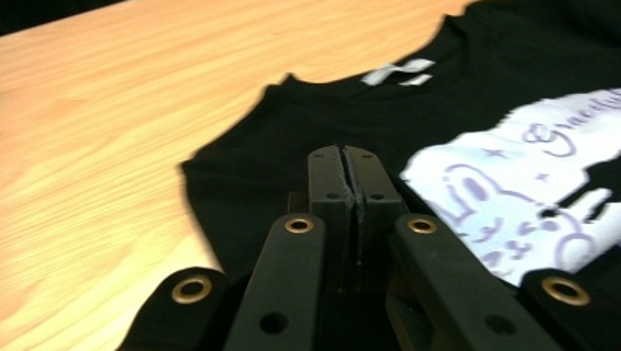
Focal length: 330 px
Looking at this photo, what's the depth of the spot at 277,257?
6.6 cm
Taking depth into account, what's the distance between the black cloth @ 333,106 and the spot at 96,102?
20.1 cm
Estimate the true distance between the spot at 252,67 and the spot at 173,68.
7.3 cm
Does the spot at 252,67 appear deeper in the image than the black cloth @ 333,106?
yes
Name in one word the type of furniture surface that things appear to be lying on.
Table
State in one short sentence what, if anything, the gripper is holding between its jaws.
The gripper's jaws are closed together with nothing visible between them.
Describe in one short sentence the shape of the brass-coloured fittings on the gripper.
They are round rings with a hole in the middle.
